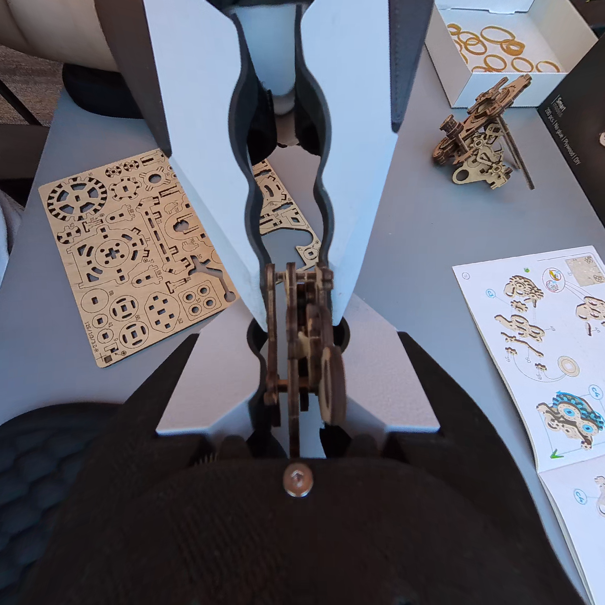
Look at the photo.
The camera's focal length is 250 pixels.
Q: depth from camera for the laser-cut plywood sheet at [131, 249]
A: approximately 19.6 centimetres
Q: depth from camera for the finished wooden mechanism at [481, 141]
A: approximately 20.9 centimetres
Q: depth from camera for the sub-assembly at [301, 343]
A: approximately 7.7 centimetres
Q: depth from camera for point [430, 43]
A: approximately 29.8 centimetres
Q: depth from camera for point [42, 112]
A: approximately 111.7 centimetres
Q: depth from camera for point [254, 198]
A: approximately 8.0 centimetres
